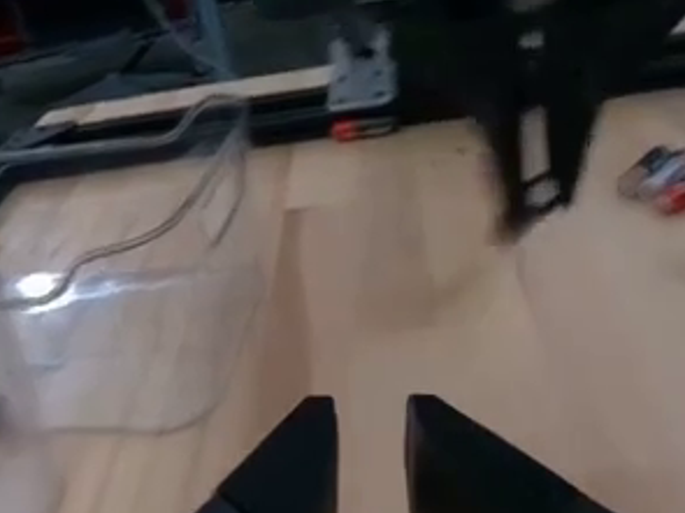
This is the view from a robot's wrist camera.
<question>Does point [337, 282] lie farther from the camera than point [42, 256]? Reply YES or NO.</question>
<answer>NO</answer>
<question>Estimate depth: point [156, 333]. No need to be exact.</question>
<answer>It's 415 mm away.</answer>
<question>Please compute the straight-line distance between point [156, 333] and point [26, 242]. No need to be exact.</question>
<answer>Estimated: 179 mm.</answer>
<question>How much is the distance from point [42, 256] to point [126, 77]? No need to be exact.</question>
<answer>About 3022 mm apart.</answer>
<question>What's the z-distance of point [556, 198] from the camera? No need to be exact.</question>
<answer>Roughly 273 mm from the viewpoint.</answer>
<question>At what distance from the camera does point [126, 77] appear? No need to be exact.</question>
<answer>It's roughly 3329 mm from the lens.</answer>
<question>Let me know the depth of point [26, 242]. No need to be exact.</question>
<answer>The camera is 532 mm from point [26, 242].</answer>
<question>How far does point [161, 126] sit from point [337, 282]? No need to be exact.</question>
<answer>Around 300 mm.</answer>
